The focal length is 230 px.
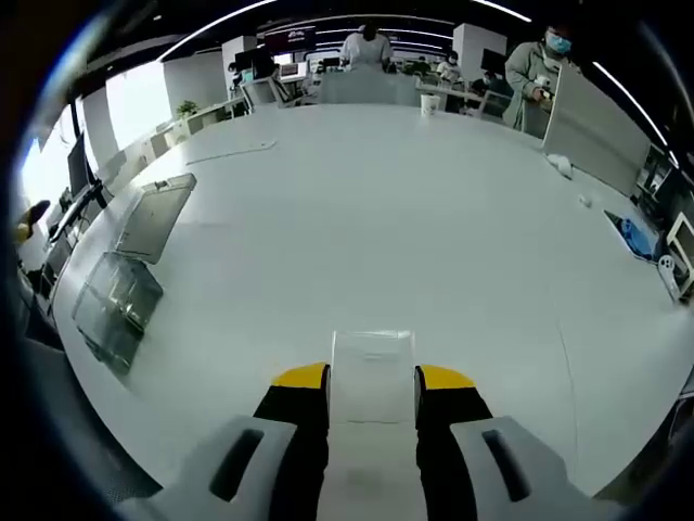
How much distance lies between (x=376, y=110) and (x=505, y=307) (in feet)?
2.724

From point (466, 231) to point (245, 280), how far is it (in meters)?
0.238

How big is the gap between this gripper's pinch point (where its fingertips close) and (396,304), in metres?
0.057

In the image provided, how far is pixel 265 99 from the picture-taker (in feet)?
5.399

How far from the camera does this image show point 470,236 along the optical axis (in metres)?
0.235

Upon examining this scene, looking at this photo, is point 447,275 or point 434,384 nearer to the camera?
point 434,384

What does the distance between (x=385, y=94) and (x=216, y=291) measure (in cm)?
106.2

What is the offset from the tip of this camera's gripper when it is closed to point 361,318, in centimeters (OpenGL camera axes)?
(-1.3, 1.4, -4.2)

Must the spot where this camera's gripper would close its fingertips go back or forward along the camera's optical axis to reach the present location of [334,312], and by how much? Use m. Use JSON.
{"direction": "forward", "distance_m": 0.046}

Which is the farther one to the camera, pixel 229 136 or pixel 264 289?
pixel 229 136

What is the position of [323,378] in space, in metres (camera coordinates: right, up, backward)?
(-0.017, -0.048, -0.087)

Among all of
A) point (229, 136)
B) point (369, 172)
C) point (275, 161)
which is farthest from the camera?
point (229, 136)

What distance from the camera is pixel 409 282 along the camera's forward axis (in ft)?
0.631

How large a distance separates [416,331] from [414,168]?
0.921ft

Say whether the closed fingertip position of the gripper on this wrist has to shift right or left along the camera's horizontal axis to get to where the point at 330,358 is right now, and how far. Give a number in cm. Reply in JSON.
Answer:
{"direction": "left", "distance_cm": 3.4}

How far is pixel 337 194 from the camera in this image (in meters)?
0.287

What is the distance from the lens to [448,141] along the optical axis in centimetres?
47.9

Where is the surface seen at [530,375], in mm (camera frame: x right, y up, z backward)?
(132, -88, -128)

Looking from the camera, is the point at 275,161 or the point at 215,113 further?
the point at 215,113

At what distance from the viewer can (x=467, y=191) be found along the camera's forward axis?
304 millimetres

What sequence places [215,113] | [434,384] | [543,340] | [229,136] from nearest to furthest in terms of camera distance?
[434,384]
[543,340]
[229,136]
[215,113]

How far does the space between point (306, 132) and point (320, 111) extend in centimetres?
33.2

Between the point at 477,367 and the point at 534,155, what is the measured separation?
72.4 centimetres

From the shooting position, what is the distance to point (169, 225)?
180mm

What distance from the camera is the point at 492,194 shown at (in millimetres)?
304

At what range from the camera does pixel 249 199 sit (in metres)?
0.291

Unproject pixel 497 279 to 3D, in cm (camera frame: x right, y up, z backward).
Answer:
(12.8, -1.5, -19.3)
